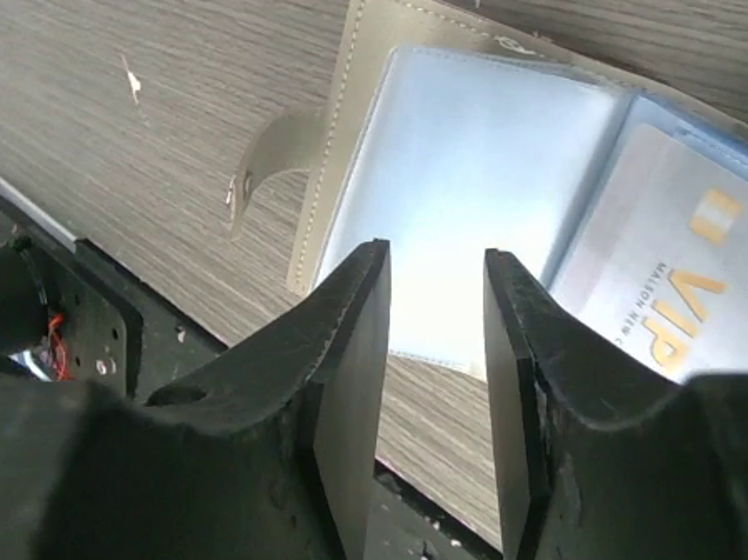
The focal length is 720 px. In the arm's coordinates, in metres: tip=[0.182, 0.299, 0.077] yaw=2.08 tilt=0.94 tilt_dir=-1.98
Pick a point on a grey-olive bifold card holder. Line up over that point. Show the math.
Grey-olive bifold card holder: pixel (737, 260)
Going straight down, the gripper lands at: (551, 224)
Gap right in the image ~ 0.047 m
Gap up in the image ~ -0.001 m
Image right, in the arm's axes = (cos(yaw), sin(yaw)) = (cos(2.08), sin(2.08)) = (-0.487, 0.873)
Image up, in the arm's axes = (-sin(yaw), cos(yaw)) = (-0.873, -0.487)
Move = gap right * image right + gap up * image up = 0.047 * (-0.487, 0.873) + (-0.001) * (-0.873, -0.487) = (-0.022, 0.042) m
Goal = tip + move = (0.182, 0.299) + (-0.022, 0.042) = (0.160, 0.341) m
Distance to move = sqrt((-0.022)**2 + 0.042**2) = 0.047 m
Lined up already (within 0.02 m)? 0.047 >= 0.02, so no
